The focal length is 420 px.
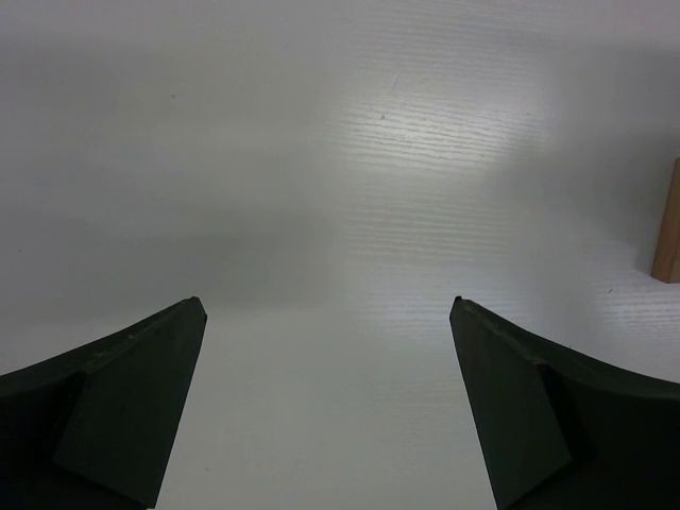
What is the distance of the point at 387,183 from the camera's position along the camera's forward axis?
0.851 feet

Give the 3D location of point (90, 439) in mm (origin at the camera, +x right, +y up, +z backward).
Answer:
(-52, -38, -85)

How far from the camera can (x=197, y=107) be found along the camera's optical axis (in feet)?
0.76

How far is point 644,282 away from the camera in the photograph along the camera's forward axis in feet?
1.03

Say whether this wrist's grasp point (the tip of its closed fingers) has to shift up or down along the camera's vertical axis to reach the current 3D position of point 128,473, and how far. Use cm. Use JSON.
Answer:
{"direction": "down", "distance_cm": 3.4}

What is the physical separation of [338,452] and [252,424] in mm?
71

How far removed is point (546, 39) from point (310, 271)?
201mm

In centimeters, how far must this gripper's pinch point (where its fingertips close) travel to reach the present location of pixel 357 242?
12.3

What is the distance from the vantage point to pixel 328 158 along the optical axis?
249 mm

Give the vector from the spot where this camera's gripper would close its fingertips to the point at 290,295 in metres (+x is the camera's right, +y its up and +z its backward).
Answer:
(-0.028, -0.008, -0.123)

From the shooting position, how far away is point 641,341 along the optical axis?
330 millimetres

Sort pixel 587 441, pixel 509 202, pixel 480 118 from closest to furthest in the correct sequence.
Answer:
pixel 587 441 < pixel 480 118 < pixel 509 202

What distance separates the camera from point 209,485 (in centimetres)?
30.8

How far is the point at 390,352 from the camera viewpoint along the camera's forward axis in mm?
297

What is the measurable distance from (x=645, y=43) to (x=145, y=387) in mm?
328

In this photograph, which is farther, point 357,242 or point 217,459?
point 217,459

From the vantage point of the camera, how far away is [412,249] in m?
0.28

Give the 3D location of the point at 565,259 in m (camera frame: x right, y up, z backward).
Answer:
(0.159, -0.003, -0.296)

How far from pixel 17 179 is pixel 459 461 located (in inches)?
14.33

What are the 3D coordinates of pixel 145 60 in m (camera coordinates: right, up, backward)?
(-0.106, 0.104, -0.219)

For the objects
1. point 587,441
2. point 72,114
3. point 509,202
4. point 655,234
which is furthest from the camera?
point 655,234

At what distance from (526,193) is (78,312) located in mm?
296

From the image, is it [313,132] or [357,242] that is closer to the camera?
[313,132]

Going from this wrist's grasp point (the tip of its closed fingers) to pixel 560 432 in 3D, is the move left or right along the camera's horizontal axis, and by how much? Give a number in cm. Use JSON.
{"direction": "right", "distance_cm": 4.7}

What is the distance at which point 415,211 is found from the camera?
26.8 centimetres

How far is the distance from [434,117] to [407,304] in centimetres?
12.3

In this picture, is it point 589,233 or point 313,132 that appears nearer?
point 313,132
